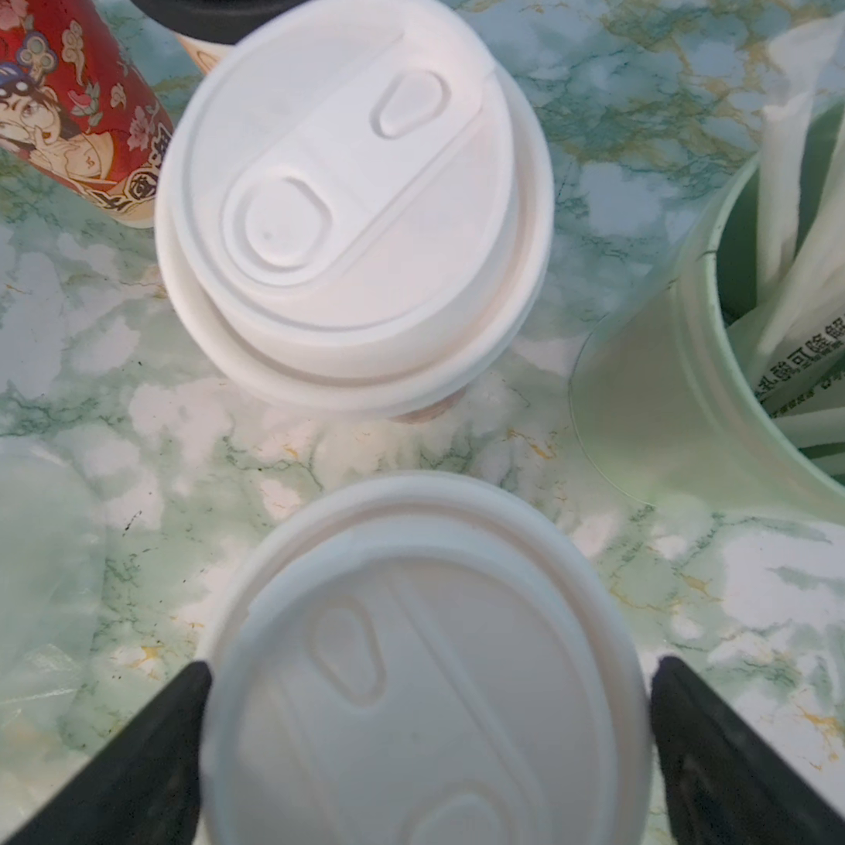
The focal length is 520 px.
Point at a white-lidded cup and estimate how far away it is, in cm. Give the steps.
Location: (354, 199)
Edge pixels: (196, 339), (514, 84)
Size in the image = √((514 − 196)² + (339 − 84)²) = 408 px
Real size ≈ 8.4 cm
Depth = focal length × real size ÷ size in the image = 520 × 8.4 ÷ 408 = 10.7 cm
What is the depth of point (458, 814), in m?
0.084
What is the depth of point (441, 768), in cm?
8.5
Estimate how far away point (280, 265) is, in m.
0.107
